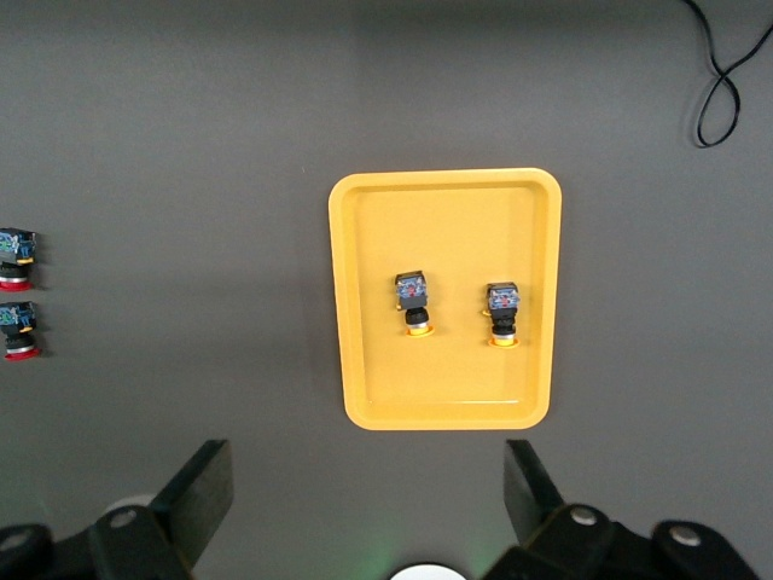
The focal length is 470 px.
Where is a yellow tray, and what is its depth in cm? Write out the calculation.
Position in the image: (471, 228)
Edge pixels: (445, 171), (448, 428)
Size in the image = √((448 - 445)² + (428 - 171)²) = 257 px
Physical size ≈ 33.3 cm
Depth = focal length × physical size / size in the image = 470 × 33.3 / 257 = 60.9 cm
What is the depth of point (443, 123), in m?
0.538
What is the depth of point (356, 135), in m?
0.547
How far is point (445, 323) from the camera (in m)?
0.606
